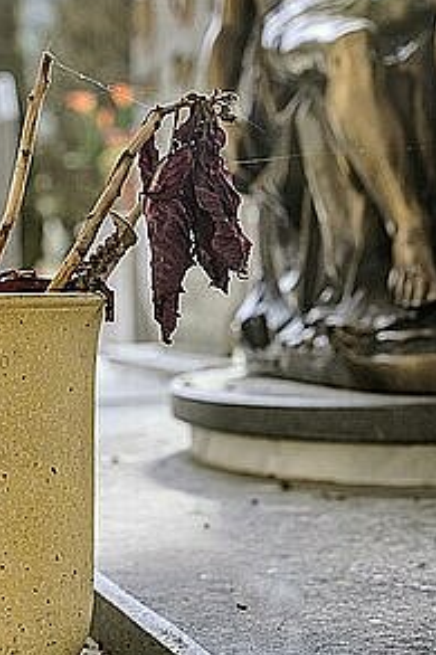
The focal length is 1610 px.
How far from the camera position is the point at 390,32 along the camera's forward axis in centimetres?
193

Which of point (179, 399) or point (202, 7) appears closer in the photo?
point (179, 399)

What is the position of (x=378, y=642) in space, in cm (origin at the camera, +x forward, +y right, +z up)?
(109, 11, -21)

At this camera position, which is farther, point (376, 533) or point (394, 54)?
point (394, 54)

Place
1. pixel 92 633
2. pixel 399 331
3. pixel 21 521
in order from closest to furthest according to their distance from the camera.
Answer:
pixel 21 521, pixel 92 633, pixel 399 331

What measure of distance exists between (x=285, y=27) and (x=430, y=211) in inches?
12.8

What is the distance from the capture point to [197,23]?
14.1ft

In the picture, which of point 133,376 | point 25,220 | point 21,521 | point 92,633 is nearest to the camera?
point 21,521

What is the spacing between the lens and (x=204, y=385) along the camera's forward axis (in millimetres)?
2078

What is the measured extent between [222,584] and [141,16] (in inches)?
147

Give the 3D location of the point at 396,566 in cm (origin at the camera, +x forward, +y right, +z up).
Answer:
(134, 15, -20)

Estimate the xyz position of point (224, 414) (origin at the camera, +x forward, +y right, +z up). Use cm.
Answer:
(187, 1, -10)

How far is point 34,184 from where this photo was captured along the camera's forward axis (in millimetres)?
8112

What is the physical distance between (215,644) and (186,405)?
87 cm

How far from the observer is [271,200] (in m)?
2.28

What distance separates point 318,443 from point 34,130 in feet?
2.81

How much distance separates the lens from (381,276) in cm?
201

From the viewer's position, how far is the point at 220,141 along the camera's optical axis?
3.31ft

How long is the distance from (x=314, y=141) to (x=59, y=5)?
7.93 meters

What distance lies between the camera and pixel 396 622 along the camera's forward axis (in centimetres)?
115

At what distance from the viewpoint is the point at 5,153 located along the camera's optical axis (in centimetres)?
668

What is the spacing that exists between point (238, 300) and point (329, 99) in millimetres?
1696

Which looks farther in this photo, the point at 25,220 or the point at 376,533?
the point at 25,220
